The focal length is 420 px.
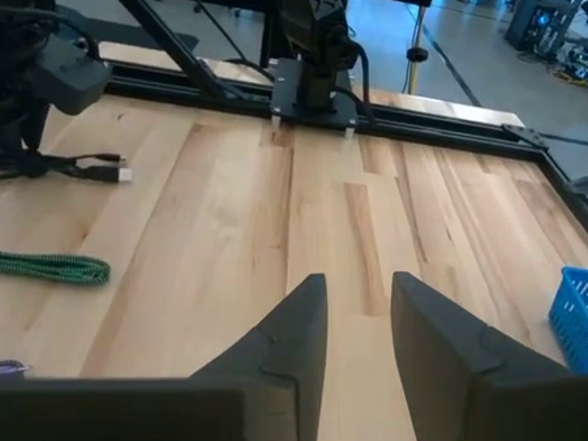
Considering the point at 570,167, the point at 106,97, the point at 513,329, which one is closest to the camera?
the point at 513,329

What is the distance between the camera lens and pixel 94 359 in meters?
0.31

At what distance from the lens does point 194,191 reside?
46.6 cm

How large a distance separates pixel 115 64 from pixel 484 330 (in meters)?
0.67

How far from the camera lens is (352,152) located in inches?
22.81

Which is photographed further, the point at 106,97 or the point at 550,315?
the point at 106,97

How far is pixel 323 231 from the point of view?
0.45 meters

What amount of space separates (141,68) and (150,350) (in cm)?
45.8

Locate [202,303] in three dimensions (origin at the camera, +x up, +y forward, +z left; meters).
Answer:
(-0.069, 0.357, 0.075)

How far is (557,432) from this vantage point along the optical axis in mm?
43

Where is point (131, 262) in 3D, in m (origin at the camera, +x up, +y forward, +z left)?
(-0.037, 0.378, 0.141)

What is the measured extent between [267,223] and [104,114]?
28.2cm

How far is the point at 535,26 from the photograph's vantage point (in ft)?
14.15

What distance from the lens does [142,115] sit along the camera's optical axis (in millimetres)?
569

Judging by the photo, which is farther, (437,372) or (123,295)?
(123,295)

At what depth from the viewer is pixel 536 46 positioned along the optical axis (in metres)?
4.36

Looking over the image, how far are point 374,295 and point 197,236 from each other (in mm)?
178

